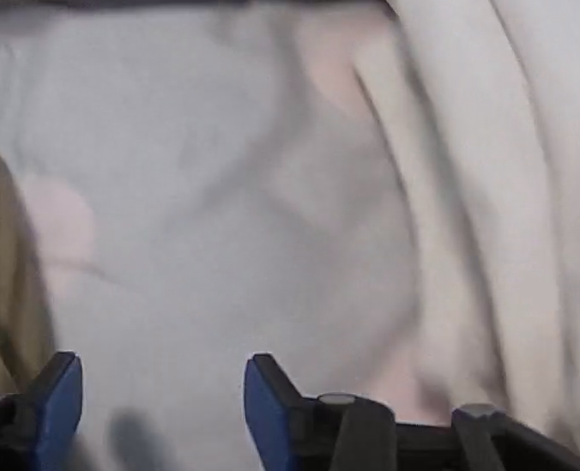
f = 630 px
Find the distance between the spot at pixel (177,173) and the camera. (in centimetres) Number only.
24.0
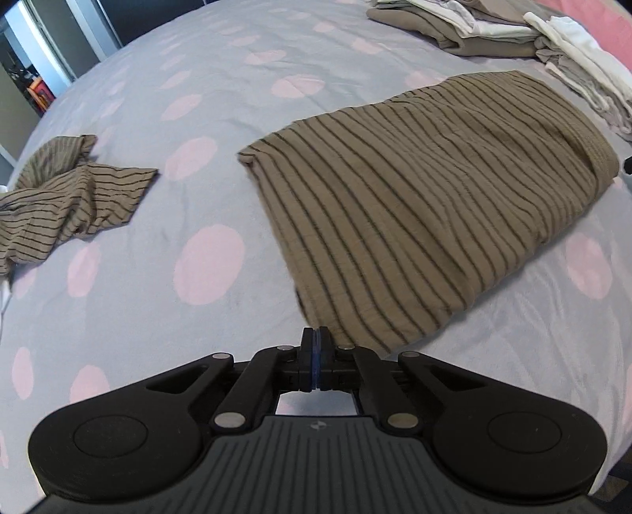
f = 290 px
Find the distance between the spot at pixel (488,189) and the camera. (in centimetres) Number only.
20.4
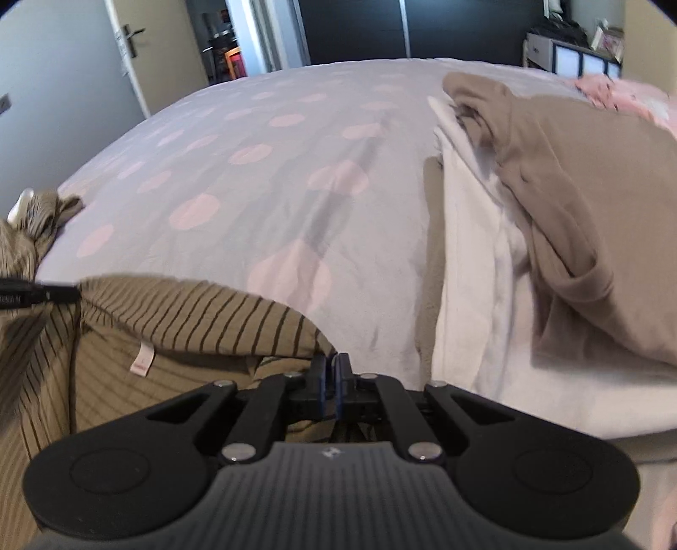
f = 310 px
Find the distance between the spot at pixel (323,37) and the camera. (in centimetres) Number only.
168.0
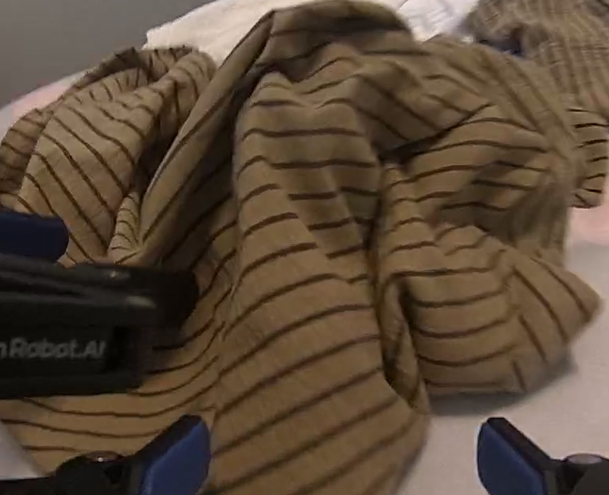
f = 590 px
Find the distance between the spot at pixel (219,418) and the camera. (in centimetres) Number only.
18.1
